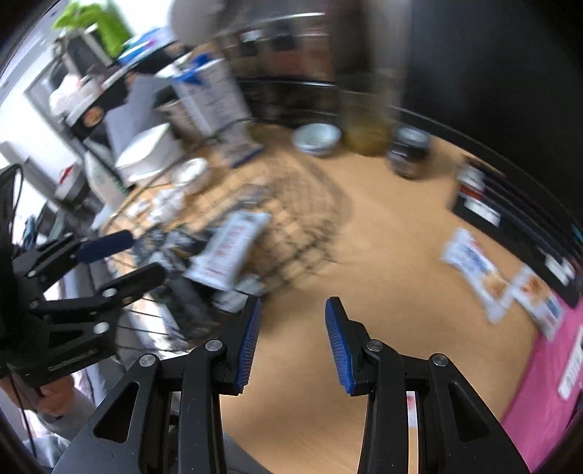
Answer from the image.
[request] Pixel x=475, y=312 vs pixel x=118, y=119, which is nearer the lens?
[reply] pixel x=475, y=312
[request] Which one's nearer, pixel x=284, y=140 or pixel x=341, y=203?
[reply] pixel x=341, y=203
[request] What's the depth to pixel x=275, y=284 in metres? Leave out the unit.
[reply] 0.267
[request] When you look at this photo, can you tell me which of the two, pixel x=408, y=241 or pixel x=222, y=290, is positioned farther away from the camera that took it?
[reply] pixel x=408, y=241
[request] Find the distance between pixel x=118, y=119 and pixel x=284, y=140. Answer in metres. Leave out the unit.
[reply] 0.395
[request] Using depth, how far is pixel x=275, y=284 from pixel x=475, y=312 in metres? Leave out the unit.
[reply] 0.248
